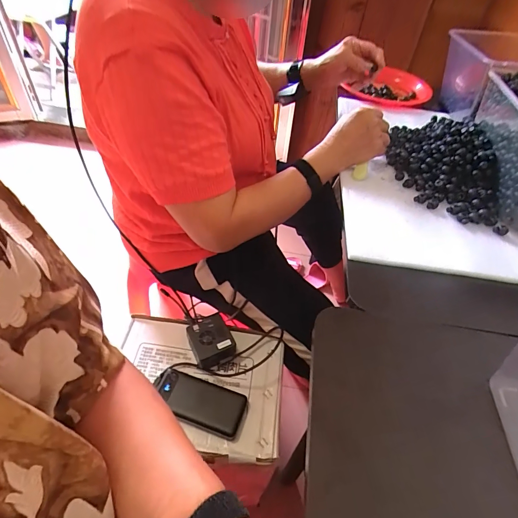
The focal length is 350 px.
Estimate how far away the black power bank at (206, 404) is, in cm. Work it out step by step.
Edges: (153, 383), (243, 418)
Real size ~ 16.8 cm
Size in pixels = sqrt((243 - 153)**2 + (418 - 383)**2) = 97 px
Distance from the camera = focal length * real size / size in pixels = 350 * 16.8 / 97 = 60.6 cm
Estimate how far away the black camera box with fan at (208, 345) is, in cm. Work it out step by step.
Edges: (198, 318), (218, 366)
Real size ~ 9.9 cm
Size in pixels = sqrt((218 - 198)**2 + (366 - 318)**2) = 52 px
Distance from the camera = focal length * real size / size in pixels = 350 * 9.9 / 52 = 66.6 cm
